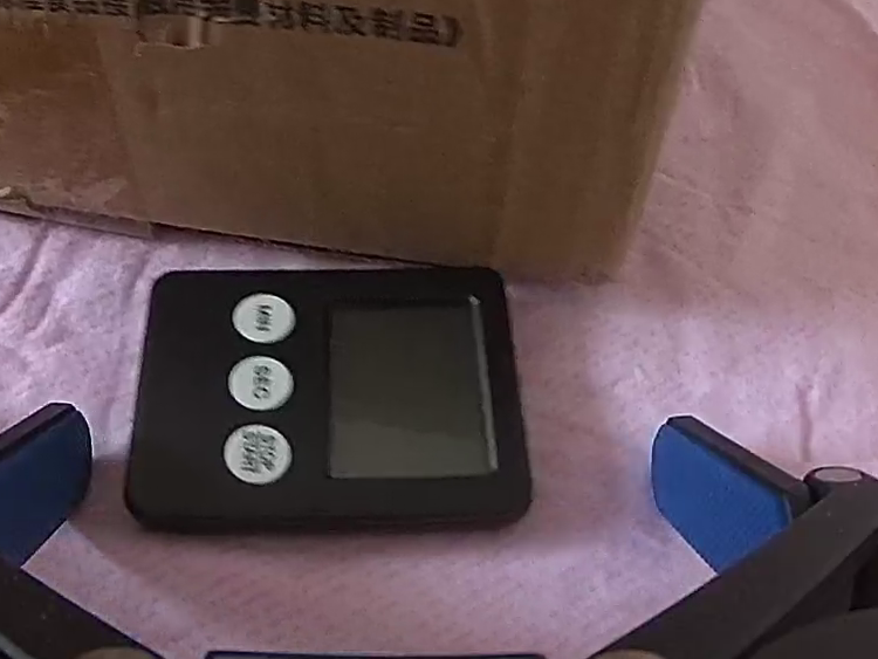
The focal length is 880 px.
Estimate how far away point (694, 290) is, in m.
0.176
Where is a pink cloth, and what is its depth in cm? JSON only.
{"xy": [849, 277], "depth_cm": 17.8}
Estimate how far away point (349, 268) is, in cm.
16.8
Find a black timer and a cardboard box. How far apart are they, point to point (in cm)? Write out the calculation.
Black timer: at (296, 398), depth ≈ 15.1 cm
Cardboard box: at (446, 82), depth ≈ 13.7 cm
Offset in the image plane ≈ 5.9 cm
Depth offset = 15.1 − 13.7 = 1.4 cm
Distance = √(offset in the image plane² + depth offset²) = √(5.9² + 1.4²) = 6.1 cm
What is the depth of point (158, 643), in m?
0.126
